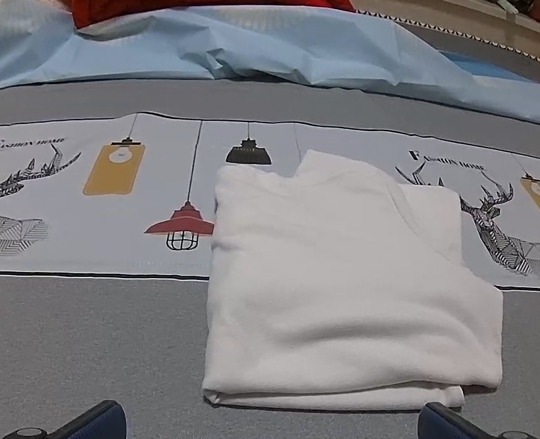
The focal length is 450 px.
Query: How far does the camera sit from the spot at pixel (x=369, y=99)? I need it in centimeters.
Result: 78.5
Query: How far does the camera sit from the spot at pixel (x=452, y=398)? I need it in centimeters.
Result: 32.7
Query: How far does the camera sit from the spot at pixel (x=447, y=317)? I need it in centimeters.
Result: 38.9
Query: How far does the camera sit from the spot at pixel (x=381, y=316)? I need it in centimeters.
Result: 38.2
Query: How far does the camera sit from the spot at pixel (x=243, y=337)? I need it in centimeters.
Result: 35.8
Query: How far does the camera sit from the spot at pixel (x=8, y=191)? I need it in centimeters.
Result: 50.8
